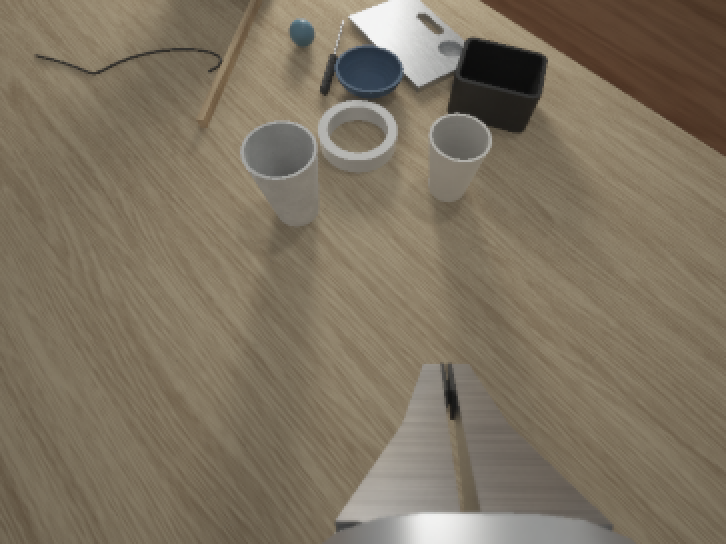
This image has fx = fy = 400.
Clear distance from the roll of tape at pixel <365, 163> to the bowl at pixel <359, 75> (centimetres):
1.0
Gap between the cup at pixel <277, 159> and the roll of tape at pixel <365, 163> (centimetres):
4.7
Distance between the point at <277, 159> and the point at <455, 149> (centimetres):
20.4
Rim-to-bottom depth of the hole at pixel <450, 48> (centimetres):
0.9
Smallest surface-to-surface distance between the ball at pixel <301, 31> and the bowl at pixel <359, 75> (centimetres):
6.5
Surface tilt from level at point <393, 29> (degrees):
0
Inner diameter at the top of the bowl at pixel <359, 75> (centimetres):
8.6
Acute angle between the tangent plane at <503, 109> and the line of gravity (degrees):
0
